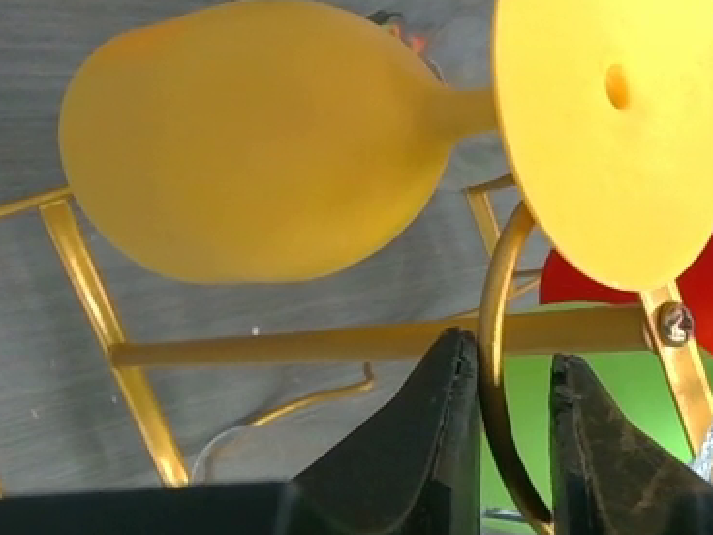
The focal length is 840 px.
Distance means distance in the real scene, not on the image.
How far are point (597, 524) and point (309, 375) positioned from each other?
43.3 cm

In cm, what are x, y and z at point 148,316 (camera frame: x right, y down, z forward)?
(-10.0, 2.5, 45.1)

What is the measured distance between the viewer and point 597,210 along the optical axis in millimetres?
141

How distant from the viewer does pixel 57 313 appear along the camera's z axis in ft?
1.404

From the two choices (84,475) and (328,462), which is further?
(84,475)

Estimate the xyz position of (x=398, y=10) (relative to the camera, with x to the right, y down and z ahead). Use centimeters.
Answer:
(2.9, -17.0, 56.0)

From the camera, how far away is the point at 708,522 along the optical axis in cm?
3.3

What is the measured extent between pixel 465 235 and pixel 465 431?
479mm

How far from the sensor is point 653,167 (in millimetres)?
151

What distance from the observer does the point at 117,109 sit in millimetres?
228

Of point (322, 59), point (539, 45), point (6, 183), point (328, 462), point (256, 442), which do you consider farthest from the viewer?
point (256, 442)

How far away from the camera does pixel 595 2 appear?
0.466ft

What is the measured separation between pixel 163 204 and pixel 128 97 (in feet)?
0.092

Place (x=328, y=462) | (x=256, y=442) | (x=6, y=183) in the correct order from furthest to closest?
(x=256, y=442), (x=6, y=183), (x=328, y=462)

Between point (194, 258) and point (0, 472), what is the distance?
0.752 ft

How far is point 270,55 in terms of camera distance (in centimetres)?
20.1

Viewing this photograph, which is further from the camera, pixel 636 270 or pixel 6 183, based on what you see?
pixel 6 183

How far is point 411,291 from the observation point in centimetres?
54.6

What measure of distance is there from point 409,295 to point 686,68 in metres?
0.393

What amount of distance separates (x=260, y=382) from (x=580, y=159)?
36.2 centimetres

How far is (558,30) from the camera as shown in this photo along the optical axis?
0.137 m

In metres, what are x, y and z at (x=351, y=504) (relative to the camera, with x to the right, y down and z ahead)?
(0.000, 0.022, 0.080)

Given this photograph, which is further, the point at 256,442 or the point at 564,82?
the point at 256,442
